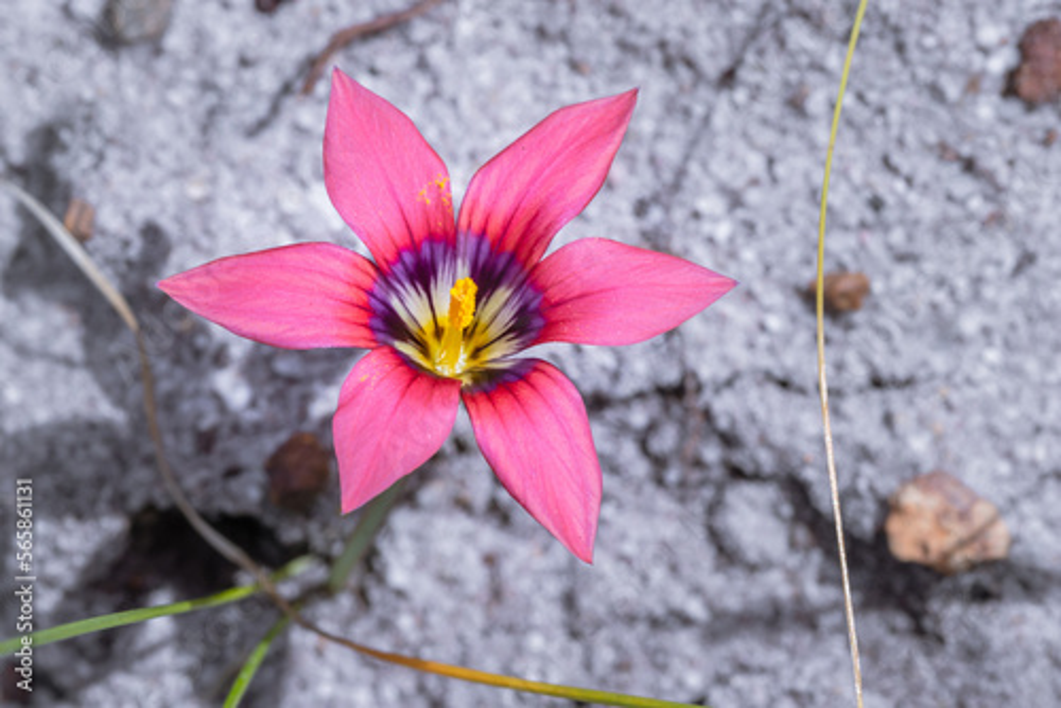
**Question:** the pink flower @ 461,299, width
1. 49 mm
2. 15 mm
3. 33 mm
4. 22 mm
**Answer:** 3.

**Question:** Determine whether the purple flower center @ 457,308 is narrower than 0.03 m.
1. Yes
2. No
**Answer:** 1.

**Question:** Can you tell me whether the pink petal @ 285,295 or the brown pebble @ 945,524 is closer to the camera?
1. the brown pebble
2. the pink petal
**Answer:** 2.

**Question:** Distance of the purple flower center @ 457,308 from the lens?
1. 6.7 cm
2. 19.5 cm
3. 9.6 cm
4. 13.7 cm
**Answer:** 3.

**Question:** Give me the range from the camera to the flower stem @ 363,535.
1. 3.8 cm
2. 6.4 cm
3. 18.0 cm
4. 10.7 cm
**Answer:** 4.

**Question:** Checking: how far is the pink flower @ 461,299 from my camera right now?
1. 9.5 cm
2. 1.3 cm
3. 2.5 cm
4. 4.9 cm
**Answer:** 1.

